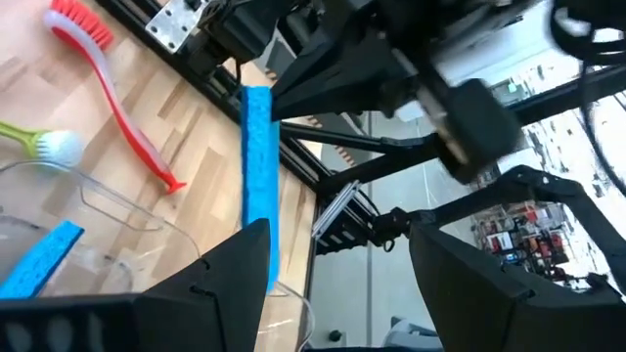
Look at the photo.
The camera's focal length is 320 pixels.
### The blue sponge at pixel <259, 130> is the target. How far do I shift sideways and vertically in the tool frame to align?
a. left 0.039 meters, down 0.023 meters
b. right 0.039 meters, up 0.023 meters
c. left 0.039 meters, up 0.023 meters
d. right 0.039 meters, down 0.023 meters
c

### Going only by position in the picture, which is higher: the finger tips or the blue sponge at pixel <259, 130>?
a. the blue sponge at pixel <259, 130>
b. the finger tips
a

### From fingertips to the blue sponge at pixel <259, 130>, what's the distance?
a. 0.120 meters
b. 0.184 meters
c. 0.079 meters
c

